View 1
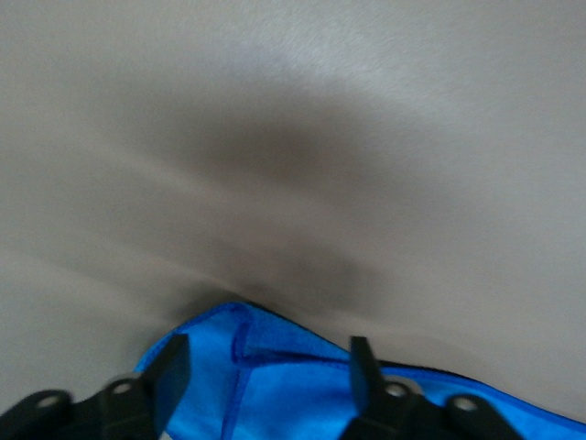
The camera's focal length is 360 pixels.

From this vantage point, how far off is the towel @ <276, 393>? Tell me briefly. Somewhere near 0.205 m.
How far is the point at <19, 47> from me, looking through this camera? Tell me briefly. 0.162 m from the camera.
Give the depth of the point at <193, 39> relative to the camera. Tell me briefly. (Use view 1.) The point at <193, 39> sits about 0.159 m away.
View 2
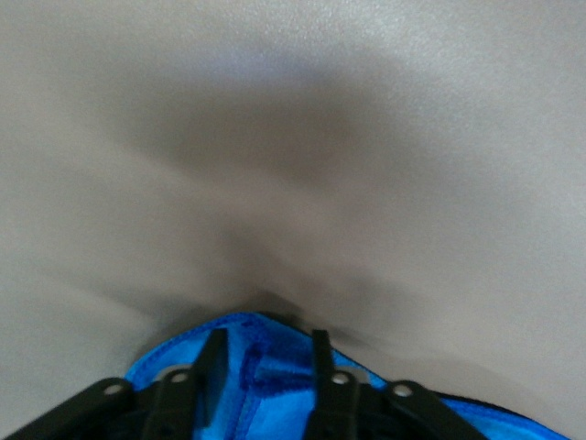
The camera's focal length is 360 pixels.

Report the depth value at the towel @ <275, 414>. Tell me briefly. 0.164 m from the camera.
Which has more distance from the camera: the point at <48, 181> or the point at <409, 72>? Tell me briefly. I'd go with the point at <48, 181>.
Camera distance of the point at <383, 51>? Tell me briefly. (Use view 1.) That's 0.158 m.
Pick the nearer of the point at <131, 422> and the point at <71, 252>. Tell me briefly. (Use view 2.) Closer: the point at <131, 422>
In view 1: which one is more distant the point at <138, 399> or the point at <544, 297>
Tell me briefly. The point at <544, 297>, it's more distant.
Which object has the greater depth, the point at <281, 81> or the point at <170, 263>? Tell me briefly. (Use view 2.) It would be the point at <170, 263>.
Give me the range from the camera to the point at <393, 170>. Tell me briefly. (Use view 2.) The depth is 0.138 m.
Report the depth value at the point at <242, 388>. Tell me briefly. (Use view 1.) The depth is 0.203 m.
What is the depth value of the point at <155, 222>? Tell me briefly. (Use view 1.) Approximately 0.188 m.
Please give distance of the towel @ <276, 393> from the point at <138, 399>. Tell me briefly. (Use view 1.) About 0.113 m, straight-line.
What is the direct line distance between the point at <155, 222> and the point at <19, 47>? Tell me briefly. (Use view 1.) Around 0.100 m, point to point.
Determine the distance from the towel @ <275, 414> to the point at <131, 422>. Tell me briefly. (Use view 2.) Looks like 0.079 m.
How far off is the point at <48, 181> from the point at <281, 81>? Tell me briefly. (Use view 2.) Best guess: 0.105 m.
